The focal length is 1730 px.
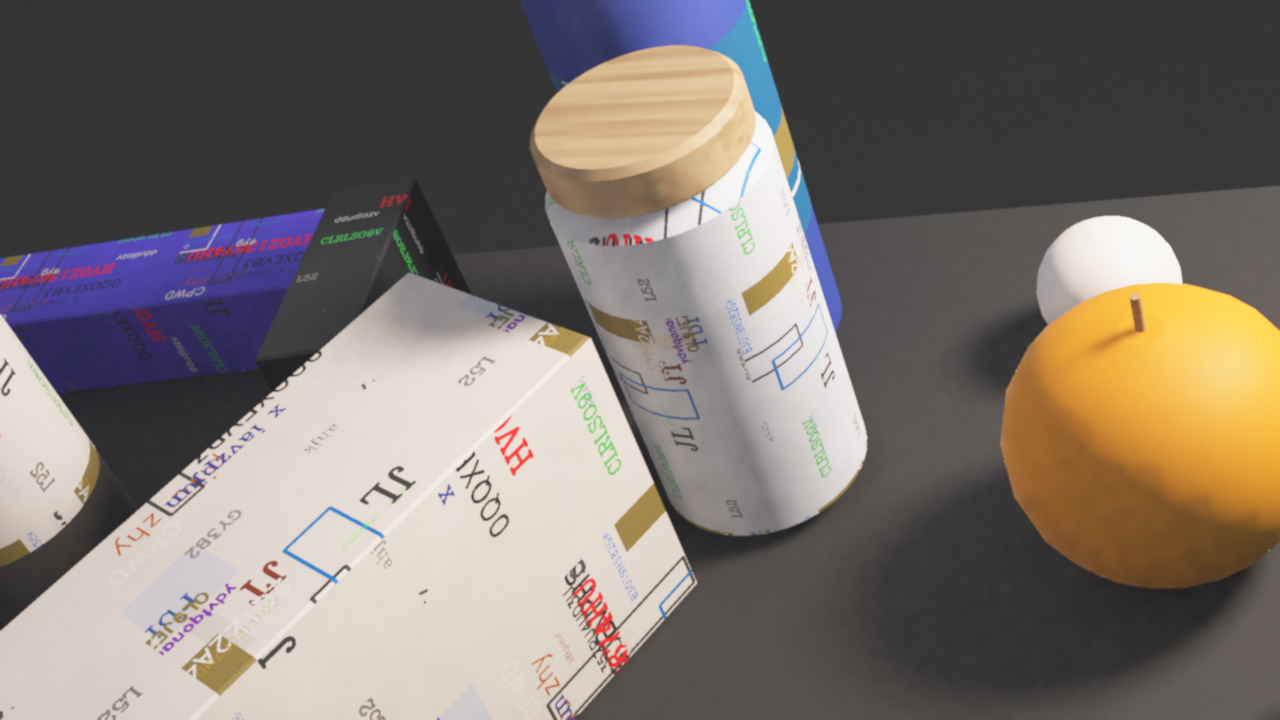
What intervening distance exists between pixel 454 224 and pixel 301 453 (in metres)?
1.529

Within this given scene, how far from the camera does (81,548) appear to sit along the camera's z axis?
20.93 inches

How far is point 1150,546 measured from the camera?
1.303ft

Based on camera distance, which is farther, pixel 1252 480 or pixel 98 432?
pixel 98 432

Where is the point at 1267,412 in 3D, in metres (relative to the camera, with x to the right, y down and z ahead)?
(0.141, 0.012, 0.389)

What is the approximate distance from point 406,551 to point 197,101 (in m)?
2.095

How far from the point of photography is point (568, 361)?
1.382 ft

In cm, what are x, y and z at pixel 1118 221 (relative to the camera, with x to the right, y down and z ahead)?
(13.3, -3.9, 48.2)

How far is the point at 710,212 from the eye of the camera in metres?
0.415

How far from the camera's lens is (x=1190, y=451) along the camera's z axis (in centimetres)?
38.6

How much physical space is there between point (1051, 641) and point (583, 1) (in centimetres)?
20.3

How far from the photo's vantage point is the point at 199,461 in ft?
1.428

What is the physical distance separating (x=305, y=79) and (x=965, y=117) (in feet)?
3.154

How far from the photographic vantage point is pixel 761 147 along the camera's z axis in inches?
16.83

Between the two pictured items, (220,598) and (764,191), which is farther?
(764,191)

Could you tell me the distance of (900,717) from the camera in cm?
42.8

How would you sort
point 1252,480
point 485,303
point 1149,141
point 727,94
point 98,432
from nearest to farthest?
point 1252,480, point 727,94, point 485,303, point 98,432, point 1149,141

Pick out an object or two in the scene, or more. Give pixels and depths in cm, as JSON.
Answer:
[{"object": "jar", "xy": [701, 287], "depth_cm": 42.5}]
